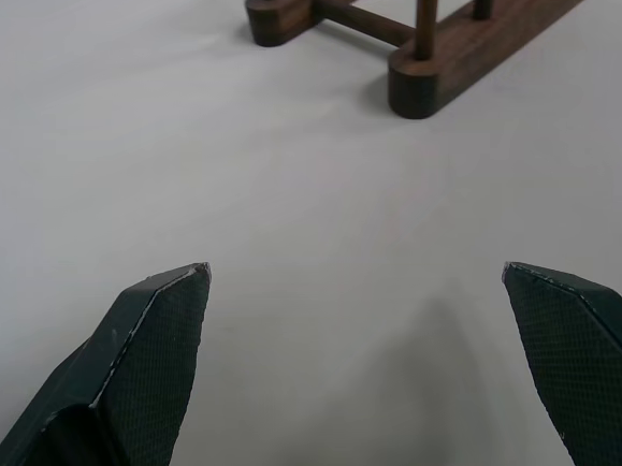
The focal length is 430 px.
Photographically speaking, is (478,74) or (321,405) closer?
(321,405)

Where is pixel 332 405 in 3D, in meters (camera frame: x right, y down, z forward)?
(0.005, 0.042, 0.102)

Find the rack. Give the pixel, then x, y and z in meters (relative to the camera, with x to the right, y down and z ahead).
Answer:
[424,73], at (0.042, -0.059, 0.157)

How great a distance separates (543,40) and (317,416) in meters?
0.191

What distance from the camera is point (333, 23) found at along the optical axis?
22.4 cm

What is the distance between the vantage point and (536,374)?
87mm

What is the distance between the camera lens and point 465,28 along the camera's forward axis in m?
0.175

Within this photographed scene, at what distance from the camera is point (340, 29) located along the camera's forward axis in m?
0.219

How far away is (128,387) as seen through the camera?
63 mm

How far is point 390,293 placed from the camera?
119 millimetres

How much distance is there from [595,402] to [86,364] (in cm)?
7.9

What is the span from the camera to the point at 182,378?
0.266ft

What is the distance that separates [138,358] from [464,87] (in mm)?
161

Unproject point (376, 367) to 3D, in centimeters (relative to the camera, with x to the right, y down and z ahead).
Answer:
(1.7, 3.4, 10.7)

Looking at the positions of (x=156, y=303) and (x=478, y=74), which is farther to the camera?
(x=478, y=74)

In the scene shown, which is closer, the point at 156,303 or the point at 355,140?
the point at 156,303

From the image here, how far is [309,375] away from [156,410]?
0.146 feet

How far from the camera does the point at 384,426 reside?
0.321 feet
